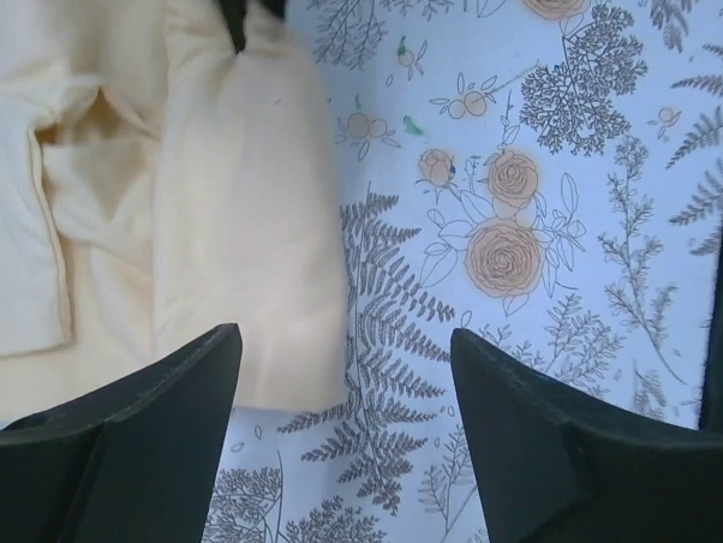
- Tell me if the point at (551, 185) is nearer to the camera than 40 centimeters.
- Yes
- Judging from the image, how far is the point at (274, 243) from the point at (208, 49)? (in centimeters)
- Approximately 10.3 centimeters
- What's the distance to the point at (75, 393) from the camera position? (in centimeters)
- Approximately 21.9 centimeters
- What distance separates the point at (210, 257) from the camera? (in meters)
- Approximately 0.199 meters
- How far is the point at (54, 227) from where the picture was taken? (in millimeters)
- Approximately 221 millimeters
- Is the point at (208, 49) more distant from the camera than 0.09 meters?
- Yes
